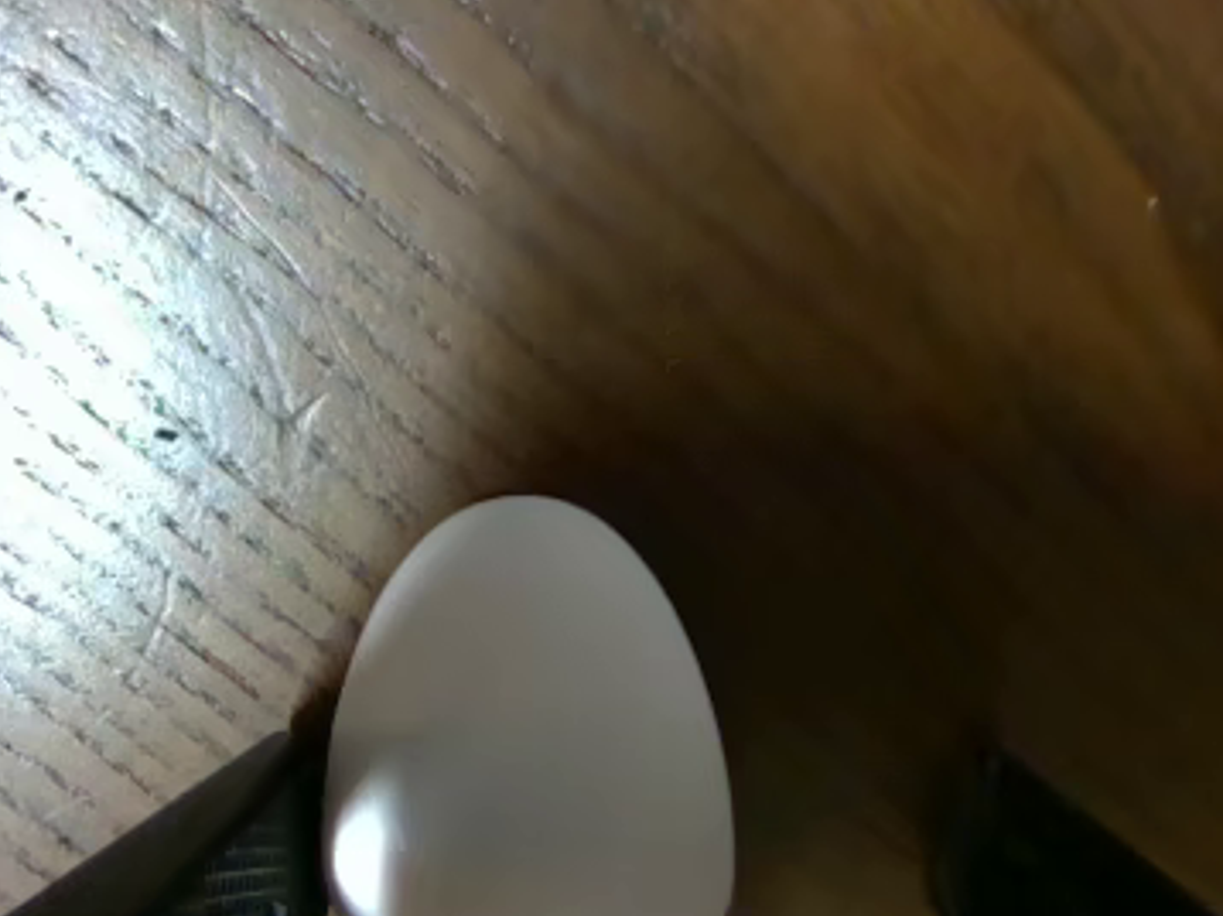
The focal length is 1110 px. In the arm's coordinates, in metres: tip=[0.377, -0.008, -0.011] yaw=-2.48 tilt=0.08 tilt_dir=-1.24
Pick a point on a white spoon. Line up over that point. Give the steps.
White spoon: pixel (524, 791)
Spot straight below the gripper: (629, 829)
Error right in the image: about -0.008 m
Error up in the image: about 0.010 m
Image right, in the arm's axes = (cos(yaw), sin(yaw)) = (cos(-2.48), sin(-2.48)) = (-0.789, -0.614)
Image up, in the arm's axes = (-sin(yaw), cos(yaw)) = (0.614, -0.789)
Move = error right * image right + error up * image up = -0.008 * (-0.789, -0.614) + 0.010 * (0.614, -0.789) = (0.012, -0.003) m
Goal = tip + move = (0.377, -0.008) + (0.012, -0.003) = (0.389, -0.011) m
Distance to move = sqrt(0.012^2 + (-0.003)^2) = 0.012 m
Lined up before moving (within 0.02 m)? 0.012 < 0.02, so yes
